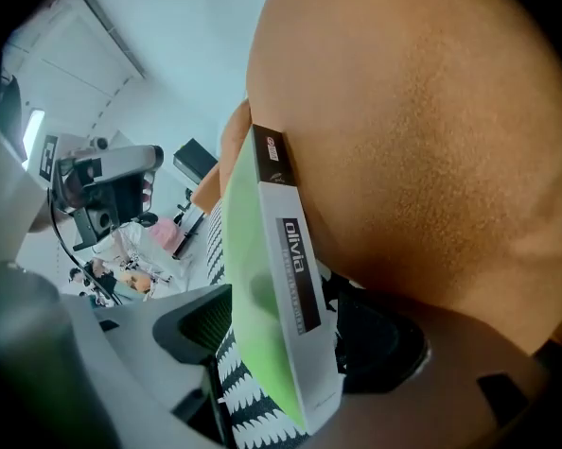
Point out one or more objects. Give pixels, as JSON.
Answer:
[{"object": "book", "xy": [272, 280]}]

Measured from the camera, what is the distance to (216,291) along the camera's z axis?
6.9 cm

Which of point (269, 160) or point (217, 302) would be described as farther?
point (269, 160)

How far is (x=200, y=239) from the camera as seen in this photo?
2192 millimetres

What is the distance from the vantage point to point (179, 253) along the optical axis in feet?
7.778

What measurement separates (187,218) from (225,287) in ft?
9.861

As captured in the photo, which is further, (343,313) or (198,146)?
(198,146)

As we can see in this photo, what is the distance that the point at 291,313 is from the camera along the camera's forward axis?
2.85 inches

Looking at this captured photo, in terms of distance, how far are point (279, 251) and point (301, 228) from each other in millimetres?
22

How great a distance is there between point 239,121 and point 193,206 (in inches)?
103.38

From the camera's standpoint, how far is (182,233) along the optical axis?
2.345 m

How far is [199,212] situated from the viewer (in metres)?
2.544

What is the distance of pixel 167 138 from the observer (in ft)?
5.891

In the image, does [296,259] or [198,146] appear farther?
[198,146]

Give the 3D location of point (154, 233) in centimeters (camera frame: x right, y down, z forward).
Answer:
(-218.7, 18.3, 199.7)

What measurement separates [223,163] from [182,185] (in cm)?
257.7

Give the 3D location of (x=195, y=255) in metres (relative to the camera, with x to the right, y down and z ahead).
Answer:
(-1.315, 0.490, 1.987)

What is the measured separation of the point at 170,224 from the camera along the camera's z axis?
6.892 feet
